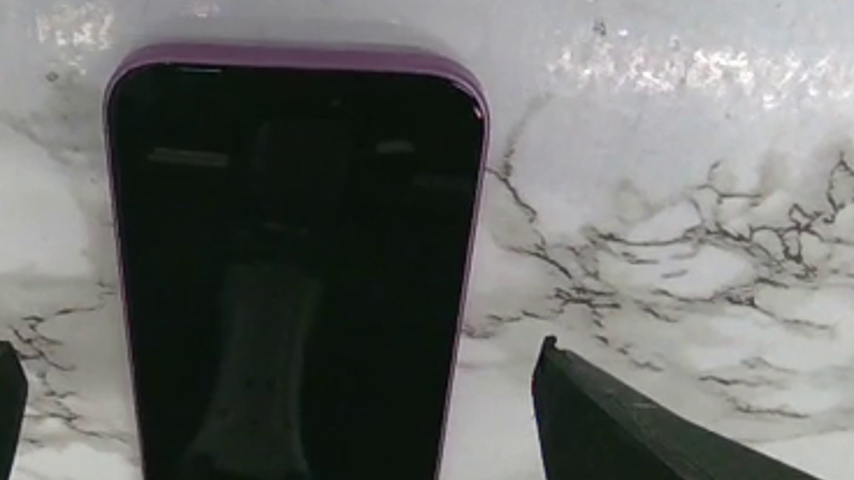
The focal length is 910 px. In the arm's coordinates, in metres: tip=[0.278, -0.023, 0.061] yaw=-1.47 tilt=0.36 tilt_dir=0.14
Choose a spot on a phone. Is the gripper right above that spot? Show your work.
Phone: pixel (295, 186)
Going straight down, the gripper lands at: (286, 252)
Offset right in the picture ≈ 0.002 m
Offset up in the picture ≈ 0.015 m
Picture right, in the arm's axes = (cos(yaw), sin(yaw)) = (cos(-1.47), sin(-1.47)) = (0.101, -0.995)
Picture up, in the arm's axes = (-sin(yaw), cos(yaw)) = (0.995, 0.101)
Move = offset right × picture right + offset up × picture up = 0.002 × (0.101, -0.995) + 0.015 × (0.995, 0.101) = (0.015, 0.000) m
Target = tip + move = (0.278, -0.023) + (0.015, 0.000) = (0.293, -0.023) m
Distance to move = √(0.015² + 0.000²) = 0.015 m
Lined up (within 0.02 m)? 0.015 < 0.02, so yes
